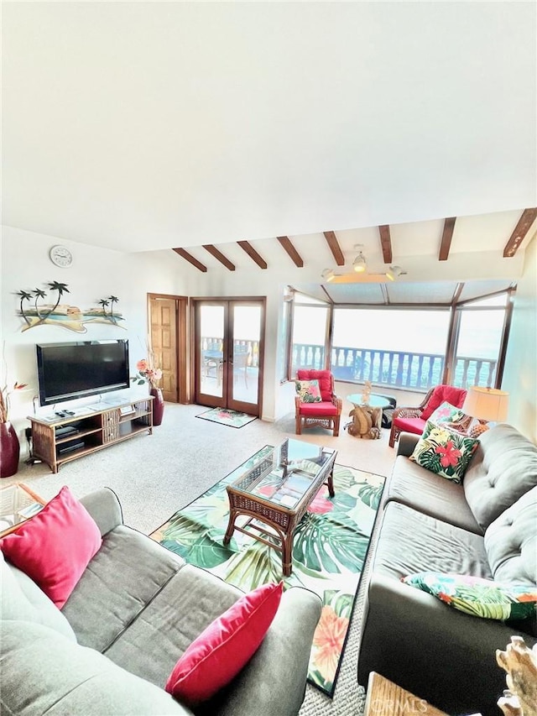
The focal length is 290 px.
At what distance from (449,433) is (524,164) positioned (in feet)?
6.17

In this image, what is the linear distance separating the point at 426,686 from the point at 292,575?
2.94 feet

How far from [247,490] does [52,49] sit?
2389 mm

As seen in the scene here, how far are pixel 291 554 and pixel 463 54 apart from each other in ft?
8.48

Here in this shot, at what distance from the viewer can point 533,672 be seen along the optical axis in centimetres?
66

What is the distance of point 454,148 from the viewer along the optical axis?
5.11 feet

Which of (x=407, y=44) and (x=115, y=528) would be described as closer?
(x=407, y=44)

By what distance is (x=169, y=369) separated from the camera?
5.55 meters

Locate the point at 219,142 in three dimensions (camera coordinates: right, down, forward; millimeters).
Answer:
(-270, -1188, 1604)

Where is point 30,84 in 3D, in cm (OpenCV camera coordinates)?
(-101, -117, 124)

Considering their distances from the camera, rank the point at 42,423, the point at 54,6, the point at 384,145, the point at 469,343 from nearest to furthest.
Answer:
the point at 54,6 < the point at 384,145 < the point at 42,423 < the point at 469,343

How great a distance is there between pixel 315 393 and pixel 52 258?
3726 millimetres

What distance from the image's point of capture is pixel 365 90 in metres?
1.21

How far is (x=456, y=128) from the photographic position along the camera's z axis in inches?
55.0

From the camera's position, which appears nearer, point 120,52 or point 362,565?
point 120,52

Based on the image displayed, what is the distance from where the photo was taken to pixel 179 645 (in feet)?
3.55

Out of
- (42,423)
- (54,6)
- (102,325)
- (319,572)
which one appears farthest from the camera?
(102,325)

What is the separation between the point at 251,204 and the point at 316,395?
286cm

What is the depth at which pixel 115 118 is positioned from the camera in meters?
1.43

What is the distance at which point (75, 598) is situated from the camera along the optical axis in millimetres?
1224

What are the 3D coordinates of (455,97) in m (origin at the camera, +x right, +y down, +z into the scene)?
(0.78, -1.09, 1.22)

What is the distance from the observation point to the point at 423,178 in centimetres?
187
